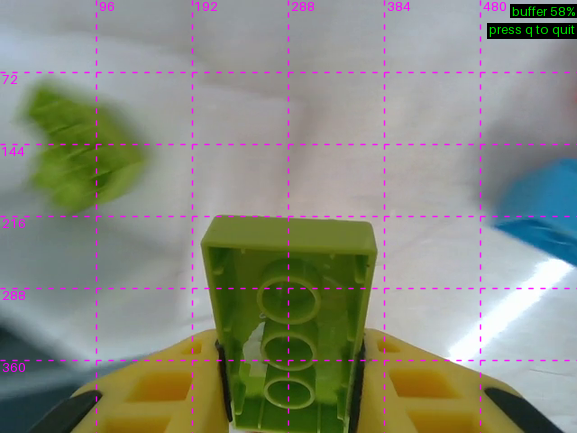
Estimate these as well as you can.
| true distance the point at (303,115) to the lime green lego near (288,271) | 106 mm |
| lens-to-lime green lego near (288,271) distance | 72 mm |
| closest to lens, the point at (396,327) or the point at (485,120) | the point at (485,120) |
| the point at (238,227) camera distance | 73 mm |
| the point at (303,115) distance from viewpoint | 161 mm |
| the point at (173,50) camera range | 172 mm |
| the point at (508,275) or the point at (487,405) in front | the point at (487,405) |
